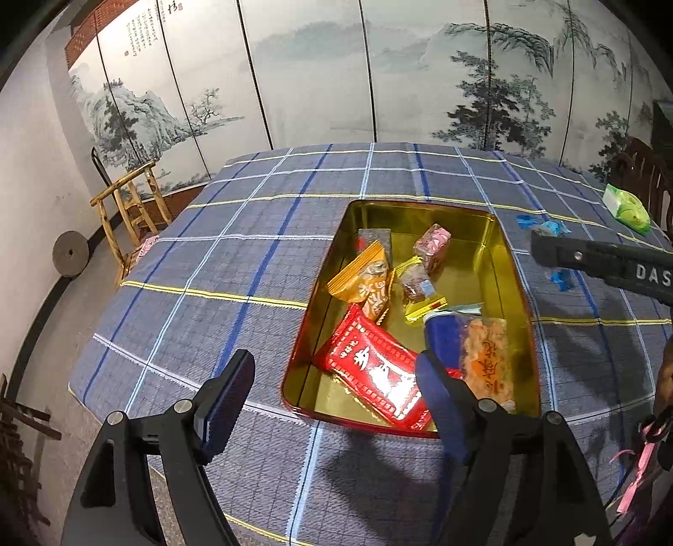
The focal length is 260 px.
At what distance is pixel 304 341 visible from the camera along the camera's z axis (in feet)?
0.62

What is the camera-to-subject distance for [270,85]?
86.0cm

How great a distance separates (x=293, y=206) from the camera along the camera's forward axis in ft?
1.29

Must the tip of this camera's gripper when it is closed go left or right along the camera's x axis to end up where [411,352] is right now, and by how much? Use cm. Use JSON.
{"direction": "right", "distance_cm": 5.7}

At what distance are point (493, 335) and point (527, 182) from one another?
1.401 ft

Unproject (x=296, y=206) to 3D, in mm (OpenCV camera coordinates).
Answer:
(-60, -125, 393)

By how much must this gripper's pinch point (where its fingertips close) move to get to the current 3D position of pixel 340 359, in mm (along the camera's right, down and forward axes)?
(4, 23, 66)

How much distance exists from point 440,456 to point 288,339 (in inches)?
6.62

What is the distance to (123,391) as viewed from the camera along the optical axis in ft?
0.68

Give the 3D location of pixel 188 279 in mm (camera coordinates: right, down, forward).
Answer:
(-200, -9, 314)

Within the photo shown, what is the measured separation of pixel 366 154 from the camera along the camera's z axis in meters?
0.52

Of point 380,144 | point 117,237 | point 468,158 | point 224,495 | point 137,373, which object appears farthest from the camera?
point 117,237

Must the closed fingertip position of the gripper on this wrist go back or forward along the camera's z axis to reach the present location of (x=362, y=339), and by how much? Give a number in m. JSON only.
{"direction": "forward", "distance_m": 0.069}

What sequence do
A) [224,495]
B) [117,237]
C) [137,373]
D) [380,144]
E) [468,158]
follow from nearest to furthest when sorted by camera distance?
1. [224,495]
2. [137,373]
3. [468,158]
4. [380,144]
5. [117,237]

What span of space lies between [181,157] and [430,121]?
1.37 metres

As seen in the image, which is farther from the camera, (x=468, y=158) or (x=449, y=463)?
(x=468, y=158)

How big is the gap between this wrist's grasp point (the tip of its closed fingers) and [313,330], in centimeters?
7.8

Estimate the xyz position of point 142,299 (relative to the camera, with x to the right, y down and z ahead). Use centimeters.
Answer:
(-28.2, 2.0, 30.3)

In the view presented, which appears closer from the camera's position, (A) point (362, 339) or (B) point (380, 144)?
(A) point (362, 339)

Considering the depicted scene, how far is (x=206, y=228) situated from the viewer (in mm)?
399

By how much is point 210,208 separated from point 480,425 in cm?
51.6

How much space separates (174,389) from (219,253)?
201mm

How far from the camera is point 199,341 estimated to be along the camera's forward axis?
0.803ft

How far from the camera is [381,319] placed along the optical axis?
0.22 metres

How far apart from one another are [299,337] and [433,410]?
112mm

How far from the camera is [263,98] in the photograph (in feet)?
3.00

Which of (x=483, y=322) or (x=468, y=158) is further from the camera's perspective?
(x=468, y=158)
